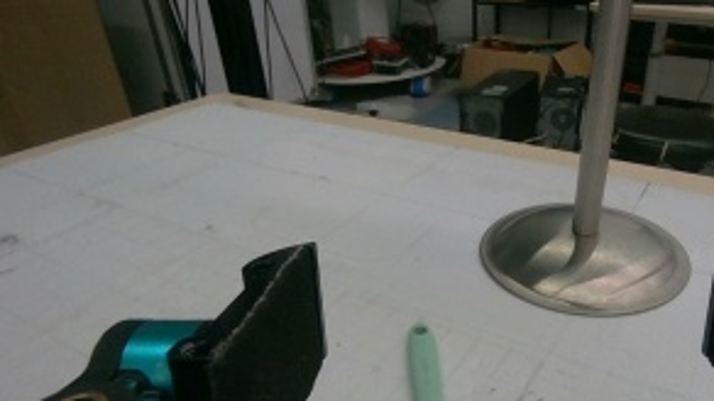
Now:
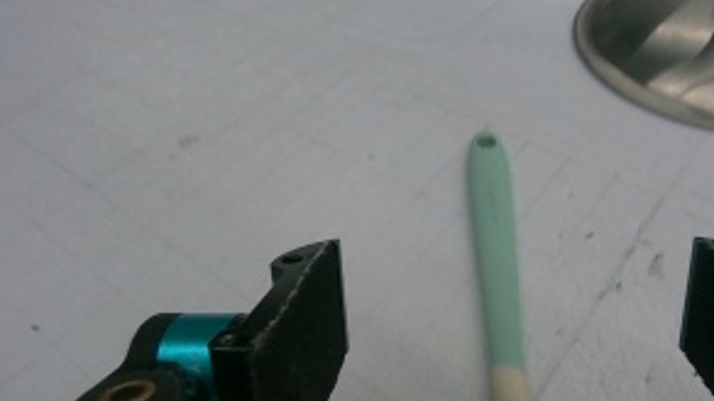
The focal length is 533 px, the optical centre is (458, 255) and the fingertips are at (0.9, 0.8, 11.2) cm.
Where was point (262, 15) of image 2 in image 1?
[253, 245]
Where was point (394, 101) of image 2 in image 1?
[354, 305]
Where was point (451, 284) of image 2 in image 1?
out of view
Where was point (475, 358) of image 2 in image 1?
out of view
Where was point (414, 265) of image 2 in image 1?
out of view
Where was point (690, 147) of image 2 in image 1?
[560, 327]
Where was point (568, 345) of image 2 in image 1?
out of view
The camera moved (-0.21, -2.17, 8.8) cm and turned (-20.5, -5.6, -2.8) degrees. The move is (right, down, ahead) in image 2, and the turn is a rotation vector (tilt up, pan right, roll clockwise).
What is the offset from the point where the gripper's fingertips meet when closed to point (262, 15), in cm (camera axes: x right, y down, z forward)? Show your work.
In image 1: (253, 245)
Lens distortion: small
Corrected for the turn = (253, 245) rotated by (20.5, 5.6, 2.8) degrees = (304, 38)
Disparity in x = 304 - 262 = 42 px
Pixels from centre = 304 - 458 = -154 px
Depth = (focal length * move right - pixels from centre * move ahead) / disparity = (533 * (-0.21) - (-154) * 8.8) / 42 = (-111.93 - (-1355.2)) / 42 = 1243.27 / 42 = 29.6 cm
Right of the camera = (x - centre x) * depth / focal length = (262 - 458) * 29.6 / 533 = -10.9 cm
Down from the camera = (y - centre y) * depth / focal length = (15 - 255) * 29.6 / 533 = -13.3 cm
From the fingertips = (right, down, depth) - fingertips = (-10.9, -13.3, 29.6) - (0.9, 0.8, 11.2) = (-11.8, -14.1, 18.4) cm
Between the fingers? no
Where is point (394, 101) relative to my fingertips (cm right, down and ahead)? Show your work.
In image 1: (354, 305)
Lens distortion: small
Corrected for the turn = (354, 305) rotated by (20.5, 5.6, 2.8) degrees = (408, 107)
Disparity in x = 408 - 394 = 14 px
Pixels from centre = 408 - 458 = -50 px
Depth = (focal length * move right - pixels from centre * move ahead) / disparity = (533 * (-0.21) - (-50) * 8.8) / 14 = (-111.93 - (-440)) / 14 = 328.07 / 14 = 23.4 cm
Right of the camera = (x - centre x) * depth / focal length = (394 - 458) * 23.4 / 533 = -2.8 cm
Down from the camera = (y - centre y) * depth / focal length = (101 - 255) * 23.4 / 533 = -6.8 cm
From the fingertips = (right, down, depth) - fingertips = (-2.8, -6.8, 23.4) - (0.9, 0.8, 11.2) = (-3.7, -7.6, 12.2) cm
Between the fingers? no
